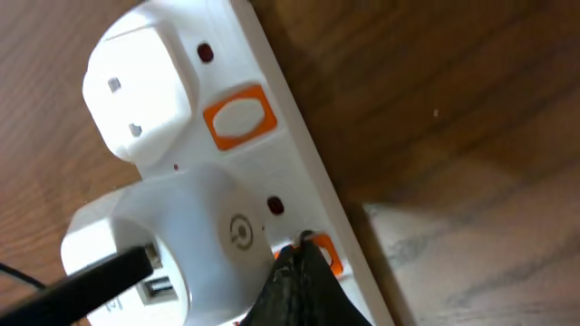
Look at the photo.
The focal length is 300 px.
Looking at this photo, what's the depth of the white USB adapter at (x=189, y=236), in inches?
I'd estimate 2.8 in.

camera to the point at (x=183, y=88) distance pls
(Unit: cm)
I'd say 9.5 cm.

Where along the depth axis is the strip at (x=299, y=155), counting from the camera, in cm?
Maybe 9.7 cm.

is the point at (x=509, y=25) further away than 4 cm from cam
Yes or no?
Yes

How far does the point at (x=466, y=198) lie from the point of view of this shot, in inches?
The camera is 3.8 in from the point at (x=466, y=198).

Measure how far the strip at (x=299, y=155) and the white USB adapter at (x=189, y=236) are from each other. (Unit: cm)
It comes to 4.3 cm.

